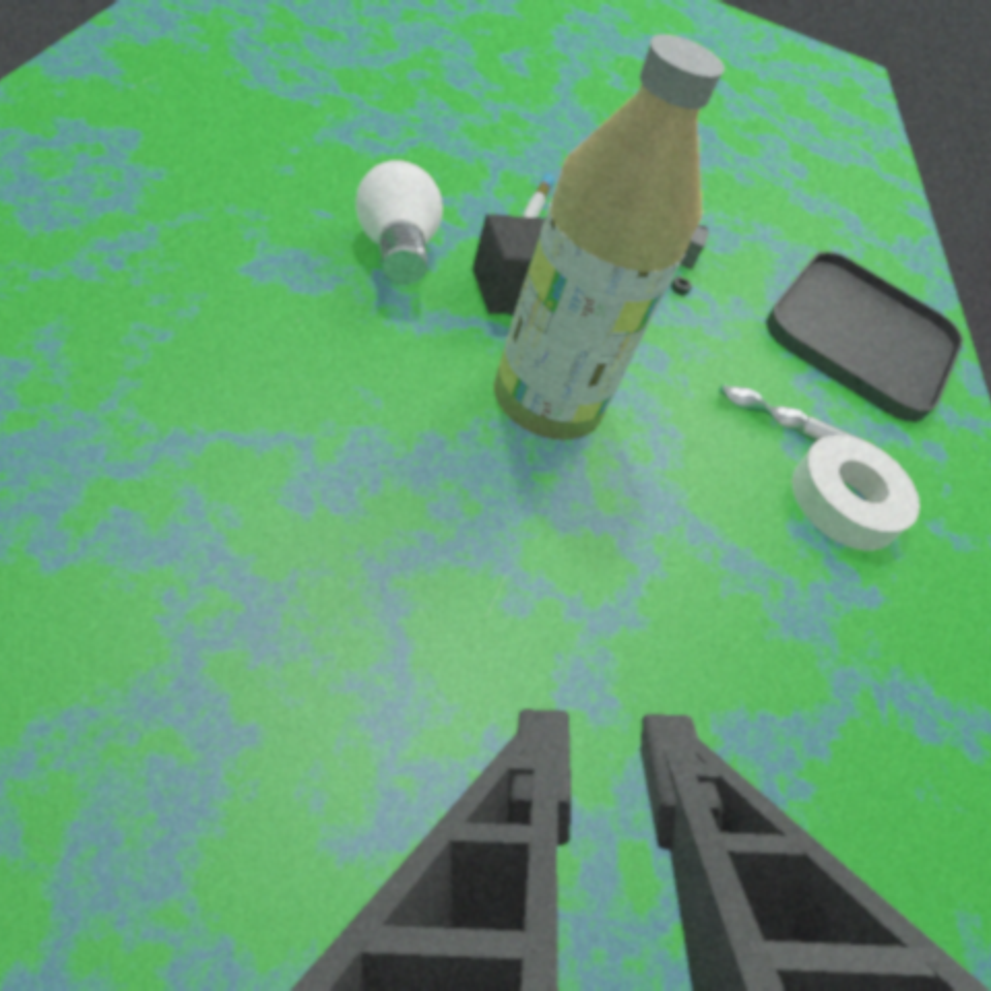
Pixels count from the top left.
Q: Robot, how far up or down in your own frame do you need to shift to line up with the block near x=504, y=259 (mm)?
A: 96 mm up
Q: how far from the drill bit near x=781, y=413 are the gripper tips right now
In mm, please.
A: 388 mm
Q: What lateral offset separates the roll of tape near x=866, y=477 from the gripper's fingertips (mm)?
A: 173 mm to the right
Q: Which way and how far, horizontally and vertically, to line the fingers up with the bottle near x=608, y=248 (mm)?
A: 13 mm to the right and 93 mm up
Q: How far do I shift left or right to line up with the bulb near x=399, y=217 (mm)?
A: 97 mm to the left
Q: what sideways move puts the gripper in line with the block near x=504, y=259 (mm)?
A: 38 mm to the left
